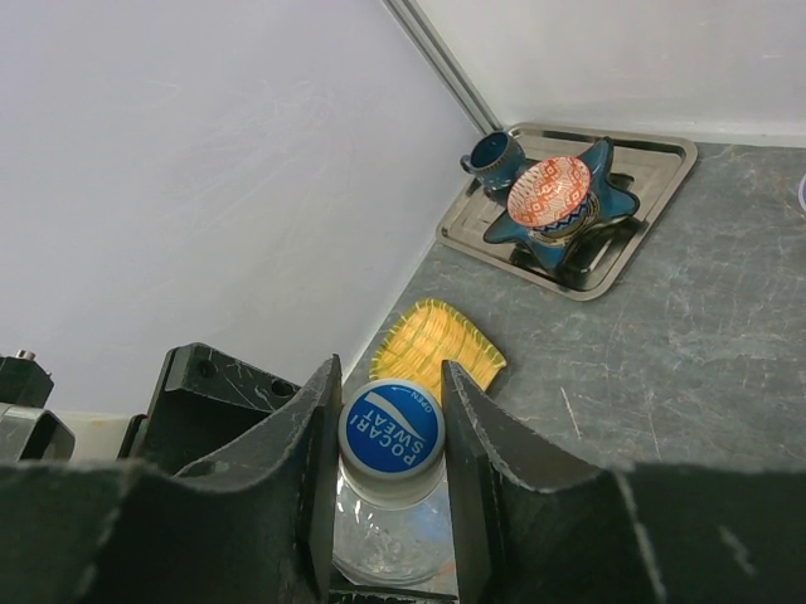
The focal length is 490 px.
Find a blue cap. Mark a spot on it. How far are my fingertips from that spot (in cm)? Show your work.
Where the fingertips would meet: pixel (394, 372), depth ≈ 14.9 cm
Blue cap: pixel (391, 424), depth ≈ 11.6 cm
Forward = object depth - fingertip depth = 11.6 - 14.9 = -3.3 cm
Right of the fingertips ≈ 0.0 cm
Down from the fingertips ≈ 0.8 cm
Total distance = √(forward² + right² + down²) = √((-3.3)² + 0.0² + 0.8²) = 3.4 cm
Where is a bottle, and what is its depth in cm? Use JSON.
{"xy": [391, 503], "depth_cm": 11.9}
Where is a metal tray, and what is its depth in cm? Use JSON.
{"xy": [650, 164], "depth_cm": 66.0}
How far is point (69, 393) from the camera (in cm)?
66.4
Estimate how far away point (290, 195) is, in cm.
76.2
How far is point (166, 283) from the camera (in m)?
0.694
